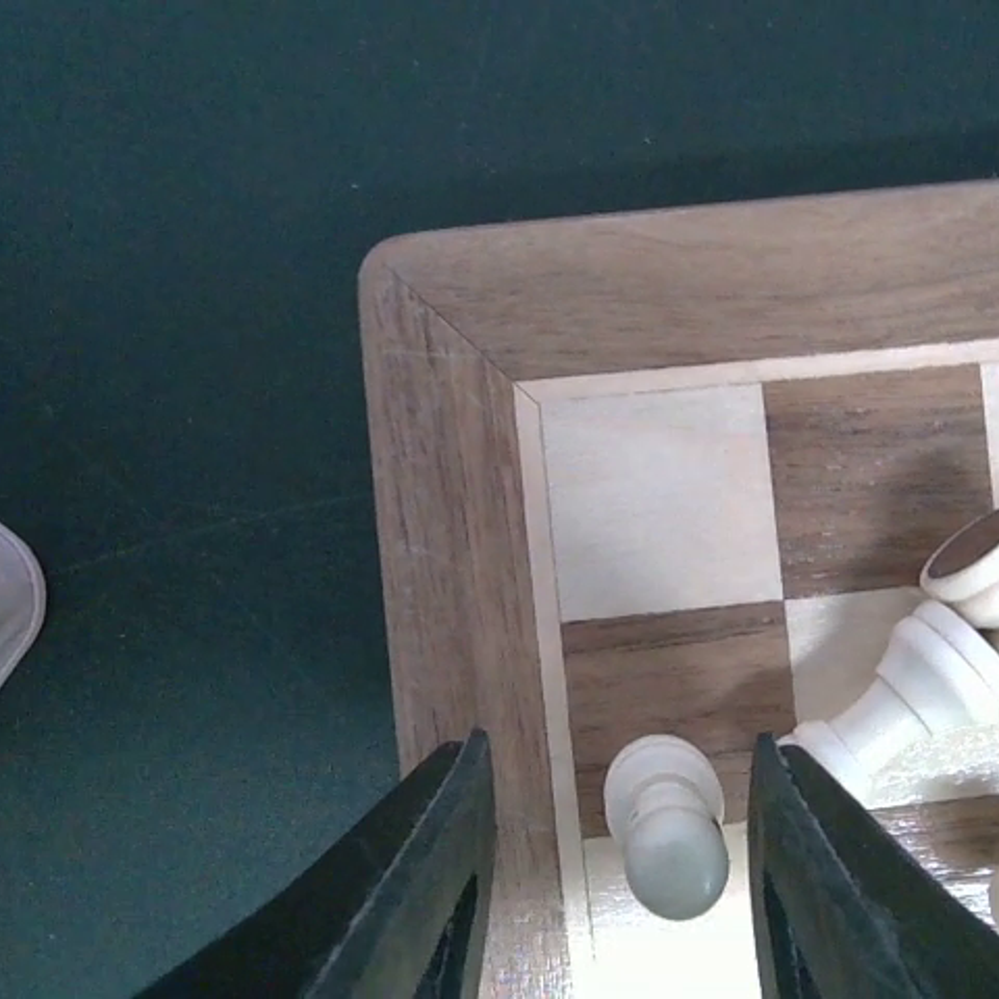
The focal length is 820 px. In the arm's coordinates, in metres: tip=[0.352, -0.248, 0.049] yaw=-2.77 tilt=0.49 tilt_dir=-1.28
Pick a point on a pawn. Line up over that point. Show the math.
Pawn: pixel (664, 806)
Going straight down, the gripper lands at: (625, 786)
Offset right in the picture ≈ 0.004 m
Offset up in the picture ≈ -0.001 m
Picture right, in the arm's axes = (cos(yaw), sin(yaw)) = (cos(-2.77), sin(-2.77)) = (-0.932, -0.363)
Picture up, in the arm's axes = (-sin(yaw), cos(yaw)) = (0.363, -0.932)
Move = offset right × picture right + offset up × picture up = 0.004 × (-0.932, -0.363) + (-0.001) × (0.363, -0.932) = (-0.004, -0.001) m
New position = tip + move = (0.352, -0.248) + (-0.004, -0.001) = (0.348, -0.249) m
Length of the move = √((-0.004)² + (-0.001)²) = 0.004 m
Already lined up (within 0.02 m)? 0.004 < 0.02, so yes
